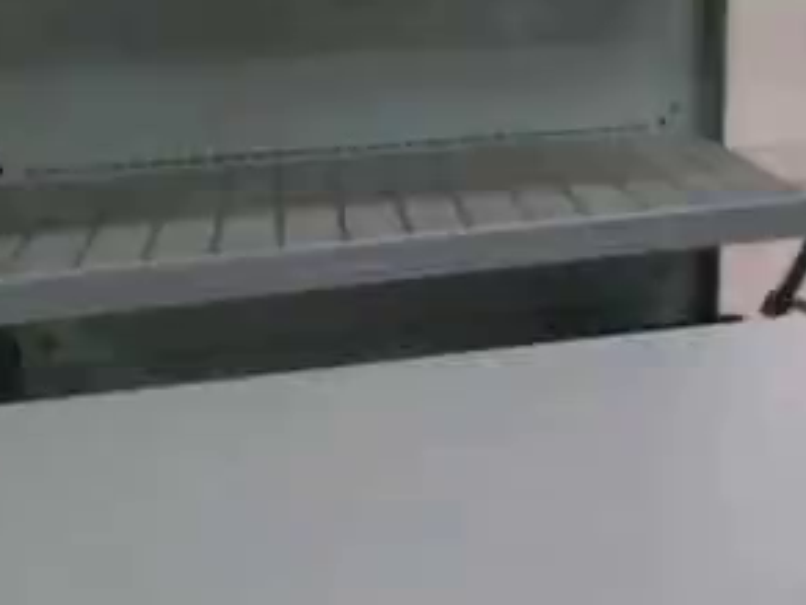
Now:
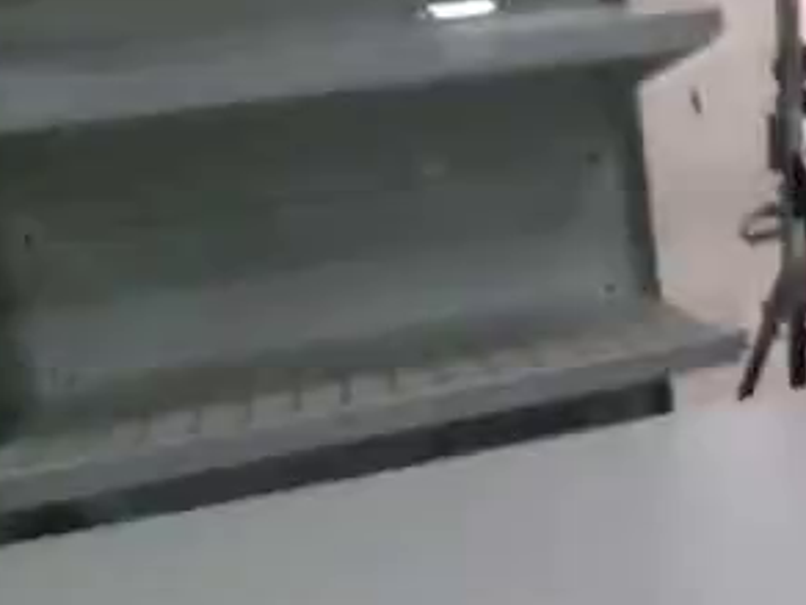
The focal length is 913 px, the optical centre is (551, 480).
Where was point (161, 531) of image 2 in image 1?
[75, 429]
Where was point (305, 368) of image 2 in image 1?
[290, 183]
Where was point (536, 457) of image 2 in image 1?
[625, 367]
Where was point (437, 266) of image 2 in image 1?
[460, 70]
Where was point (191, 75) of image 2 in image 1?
out of view
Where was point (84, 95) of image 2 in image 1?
out of view
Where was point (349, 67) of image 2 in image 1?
out of view
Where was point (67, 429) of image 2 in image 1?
out of view
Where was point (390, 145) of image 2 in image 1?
out of view
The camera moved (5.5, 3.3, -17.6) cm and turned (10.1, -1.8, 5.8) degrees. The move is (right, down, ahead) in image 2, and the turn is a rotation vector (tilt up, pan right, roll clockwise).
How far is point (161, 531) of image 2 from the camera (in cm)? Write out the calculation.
In image 1: (75, 429)
Lens distortion: small
With the camera's turn undone = (75, 429) rotated by (-10.1, 1.8, -5.8) degrees = (112, 637)
Shift in y = 637 - 531 = 106 px
Pixels from centre = 637 - 480 = 157 px
Depth = (focal length * move down - pixels from centre * move ahead) / shift = (913 * 3.3 - 157 * (-17.6)) / 106 = (3012.9 - (-2763.2)) / 106 = 5776.1 / 106 = 54.5 cm
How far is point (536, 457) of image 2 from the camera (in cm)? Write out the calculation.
In image 1: (625, 367)
Lens distortion: small
With the camera's turn undone = (625, 367) rotated by (-10.1, 1.8, -5.8) degrees = (650, 520)
Shift in x = 650 - 536 = 114 px
Pixels from centre = 650 - 551 = 99 px
Depth = (focal length * move right - pixels from centre * move ahead) / shift = (913 * 5.5 - 99 * (-17.6)) / 114 = (5021.5 - (-1742.4)) / 114 = 6763.9 / 114 = 59.3 cm
